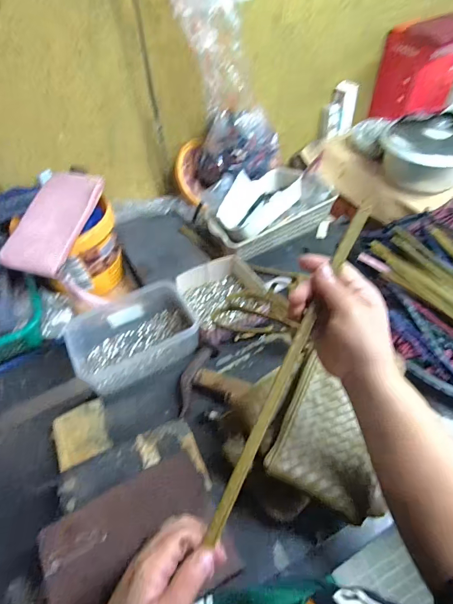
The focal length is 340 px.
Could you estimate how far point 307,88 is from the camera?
90.0cm

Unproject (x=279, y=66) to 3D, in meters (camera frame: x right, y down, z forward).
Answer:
(0.125, -0.556, 0.825)

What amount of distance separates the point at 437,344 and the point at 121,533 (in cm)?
51.5

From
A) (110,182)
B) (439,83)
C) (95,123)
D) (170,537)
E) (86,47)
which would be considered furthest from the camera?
(439,83)

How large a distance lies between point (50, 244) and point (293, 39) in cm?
71.5

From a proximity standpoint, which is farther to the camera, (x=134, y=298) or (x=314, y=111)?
(x=314, y=111)

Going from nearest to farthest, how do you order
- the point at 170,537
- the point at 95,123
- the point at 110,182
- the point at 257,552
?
the point at 170,537
the point at 257,552
the point at 95,123
the point at 110,182

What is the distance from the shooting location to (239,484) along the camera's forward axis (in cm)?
27.5

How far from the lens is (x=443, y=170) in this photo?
0.83m

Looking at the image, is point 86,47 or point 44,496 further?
point 86,47

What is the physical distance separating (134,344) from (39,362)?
0.551 feet

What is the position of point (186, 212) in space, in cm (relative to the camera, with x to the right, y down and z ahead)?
(-9.6, -21.3, 82.3)

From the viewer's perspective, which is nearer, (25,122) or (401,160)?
(25,122)

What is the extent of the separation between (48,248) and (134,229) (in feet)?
0.79

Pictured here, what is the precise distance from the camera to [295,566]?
38.0 cm

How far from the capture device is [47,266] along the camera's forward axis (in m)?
0.55

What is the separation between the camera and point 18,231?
0.59 meters

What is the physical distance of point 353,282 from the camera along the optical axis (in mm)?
304

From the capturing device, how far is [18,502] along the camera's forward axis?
17.63 inches

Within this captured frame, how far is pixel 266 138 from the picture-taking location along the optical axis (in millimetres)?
782

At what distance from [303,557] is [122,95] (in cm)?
80.5

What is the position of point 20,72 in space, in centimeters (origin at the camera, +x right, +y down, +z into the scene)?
(-34.1, -37.8, 57.2)

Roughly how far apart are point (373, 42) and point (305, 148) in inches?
11.75
